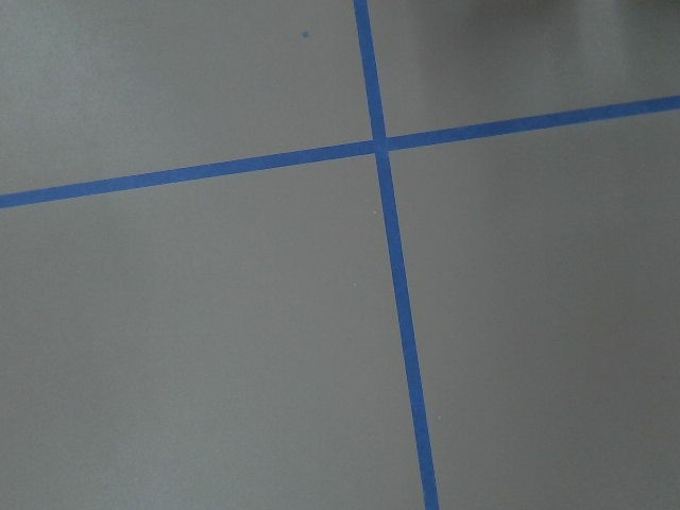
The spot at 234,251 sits 368 mm from the camera.
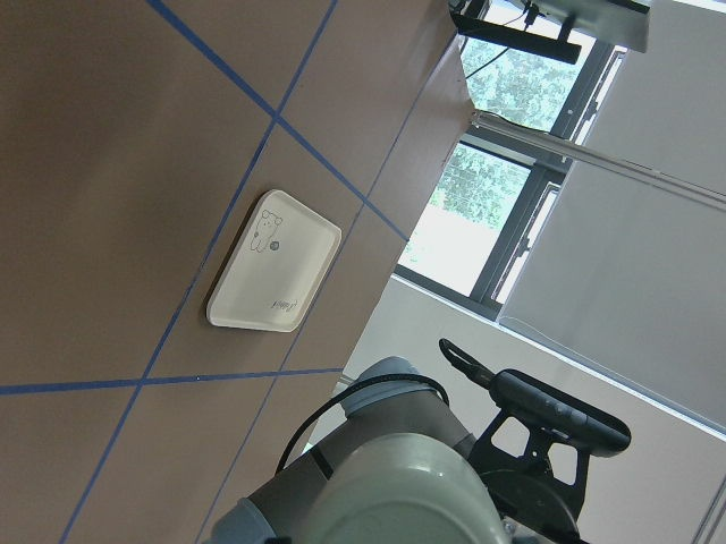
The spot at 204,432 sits 911 mm from the camera.
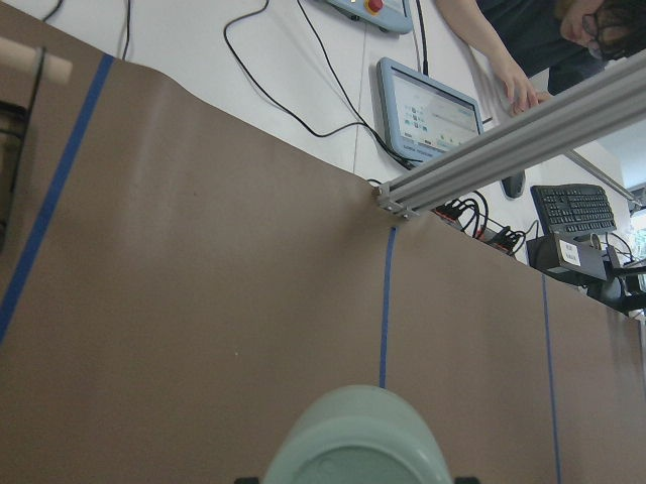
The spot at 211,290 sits 462 mm from the camera.
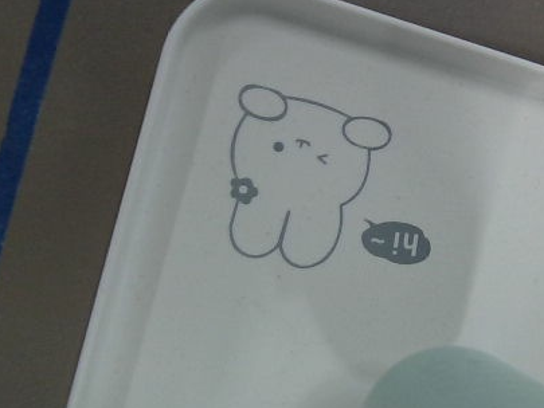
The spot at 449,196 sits 229 mm from the camera.
